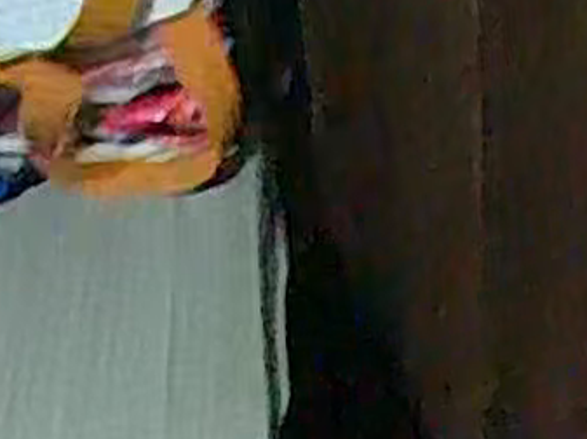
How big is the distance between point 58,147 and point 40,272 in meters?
0.059

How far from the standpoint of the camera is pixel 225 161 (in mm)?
651

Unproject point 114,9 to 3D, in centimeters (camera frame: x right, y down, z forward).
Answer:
(-7.9, -9.3, 60.8)

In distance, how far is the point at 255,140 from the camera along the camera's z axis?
650mm

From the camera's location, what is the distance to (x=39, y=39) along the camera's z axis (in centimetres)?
61.0

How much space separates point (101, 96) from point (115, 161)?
32mm

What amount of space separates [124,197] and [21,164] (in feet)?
0.162

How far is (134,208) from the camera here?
0.637 metres

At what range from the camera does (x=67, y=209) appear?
61.9 cm

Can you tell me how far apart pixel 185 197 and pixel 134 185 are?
2.5 centimetres

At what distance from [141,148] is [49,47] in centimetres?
6.3

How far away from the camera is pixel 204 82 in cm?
63.6

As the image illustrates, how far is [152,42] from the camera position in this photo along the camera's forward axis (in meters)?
0.618

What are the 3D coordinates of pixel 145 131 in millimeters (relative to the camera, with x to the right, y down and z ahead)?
(-69, -41, 637)

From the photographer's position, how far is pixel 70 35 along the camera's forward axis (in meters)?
0.606

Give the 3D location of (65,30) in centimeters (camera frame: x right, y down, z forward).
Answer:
(-10.0, -8.4, 60.8)

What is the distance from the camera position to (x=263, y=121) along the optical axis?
0.651 m

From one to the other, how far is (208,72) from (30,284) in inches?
5.06
